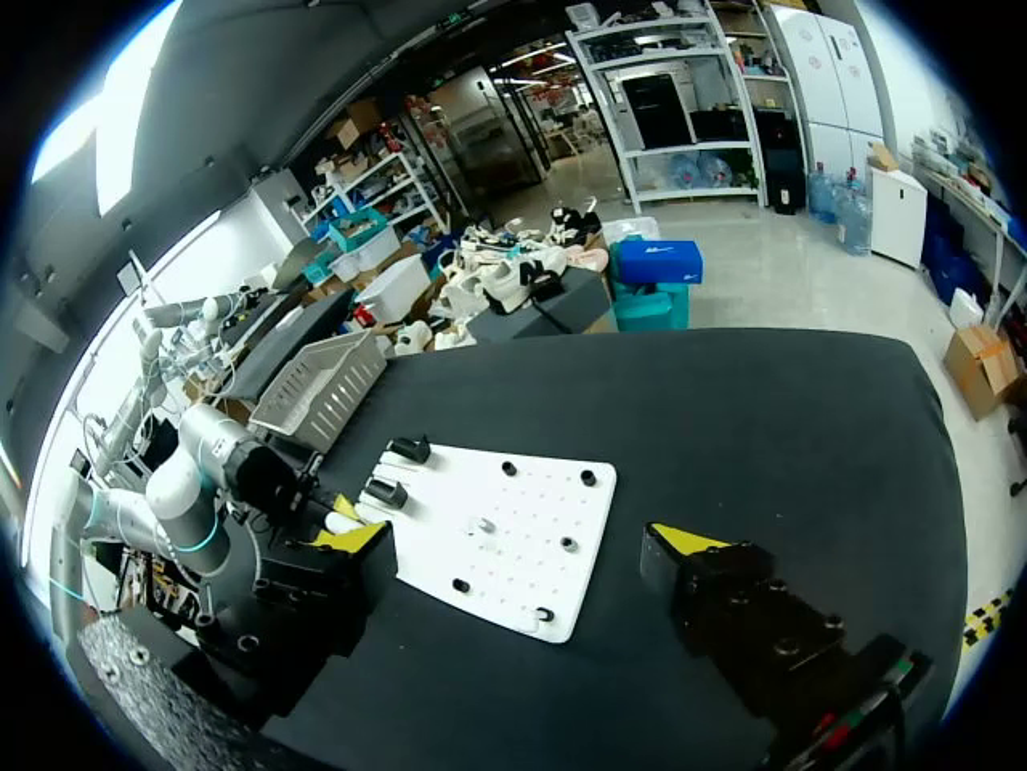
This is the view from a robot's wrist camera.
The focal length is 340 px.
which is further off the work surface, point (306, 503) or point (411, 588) point (306, 503)
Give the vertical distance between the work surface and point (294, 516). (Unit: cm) 7.6
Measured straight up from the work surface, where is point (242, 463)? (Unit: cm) 16.4
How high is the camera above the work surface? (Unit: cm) 26.6
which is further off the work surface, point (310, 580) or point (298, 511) point (310, 580)
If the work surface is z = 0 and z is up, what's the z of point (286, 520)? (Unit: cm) 8.0
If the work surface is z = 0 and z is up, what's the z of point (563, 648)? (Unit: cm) 0.0
